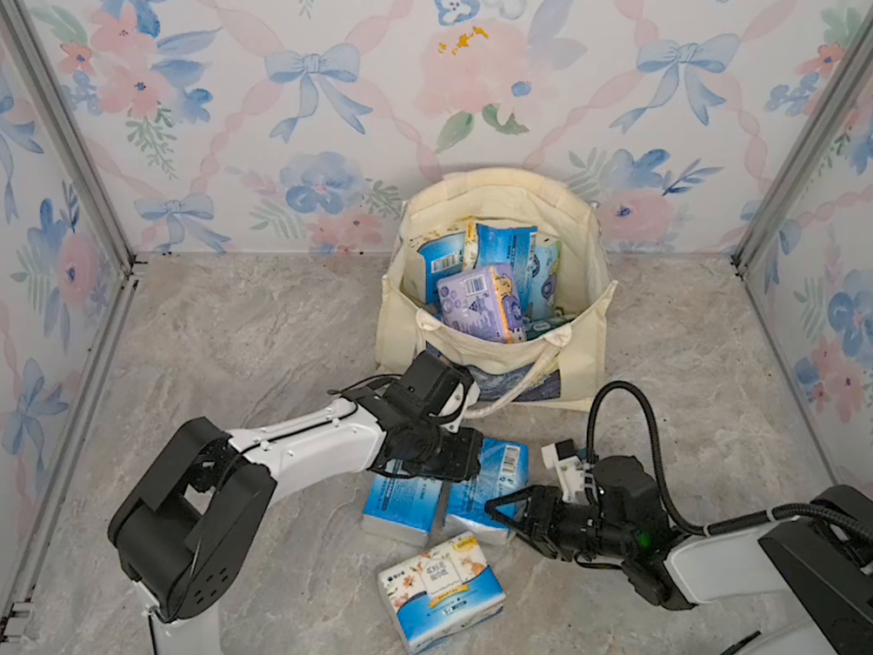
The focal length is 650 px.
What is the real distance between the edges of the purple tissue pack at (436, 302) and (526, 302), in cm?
12.3
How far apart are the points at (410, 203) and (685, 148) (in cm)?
51.7
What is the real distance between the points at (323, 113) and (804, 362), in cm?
90.9
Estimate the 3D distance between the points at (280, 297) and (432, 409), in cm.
51.8
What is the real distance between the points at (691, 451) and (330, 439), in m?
0.642
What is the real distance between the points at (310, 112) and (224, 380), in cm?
45.6
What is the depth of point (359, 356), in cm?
109.6
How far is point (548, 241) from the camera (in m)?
0.980
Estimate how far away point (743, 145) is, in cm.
108.7
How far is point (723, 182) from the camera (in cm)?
114.4
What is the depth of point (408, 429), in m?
0.691
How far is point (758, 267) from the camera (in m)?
1.248
